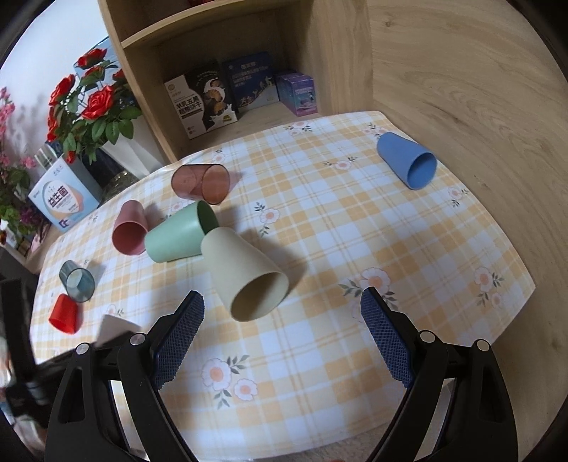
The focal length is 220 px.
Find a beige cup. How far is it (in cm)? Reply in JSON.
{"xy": [241, 275], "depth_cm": 20.2}
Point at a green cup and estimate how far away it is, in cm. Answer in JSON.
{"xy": [176, 238], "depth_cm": 26.9}
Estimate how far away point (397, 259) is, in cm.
25.1
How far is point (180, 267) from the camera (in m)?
0.307
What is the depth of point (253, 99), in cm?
65.6
